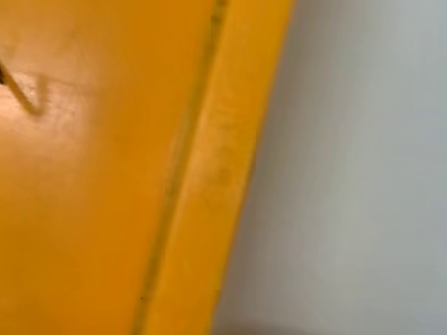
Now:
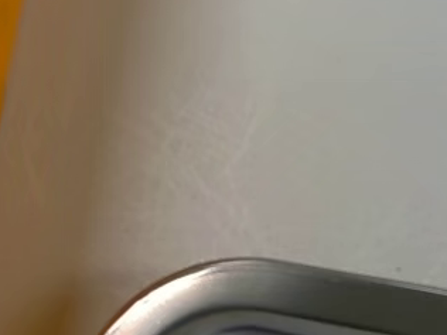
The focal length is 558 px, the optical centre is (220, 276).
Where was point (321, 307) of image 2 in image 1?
out of view
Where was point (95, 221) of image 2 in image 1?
[251, 292]
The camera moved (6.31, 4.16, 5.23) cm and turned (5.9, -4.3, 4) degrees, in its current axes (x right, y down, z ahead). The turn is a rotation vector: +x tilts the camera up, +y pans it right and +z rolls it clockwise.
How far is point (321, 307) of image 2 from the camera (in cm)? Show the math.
In image 1: out of view, so can't triangulate
Depth ≈ 12.2 cm
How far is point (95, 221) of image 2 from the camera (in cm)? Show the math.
In image 1: (251, 292)
Lens distortion: small
Corrected for the turn = (251, 292) rotated by (-5.9, 4.3, -4) degrees = (297, 346)
Shift in x = 297 - 95 = 202 px
Pixels from centre = 297 - 220 = 77 px
Depth = (focal length * move right - pixels from centre * move ahead) / shift = (558 * 6.31 - 77 * 5.23) / 202 = (3520.98 - 402.71) / 202 = 3118.27 / 202 = 15.4 cm
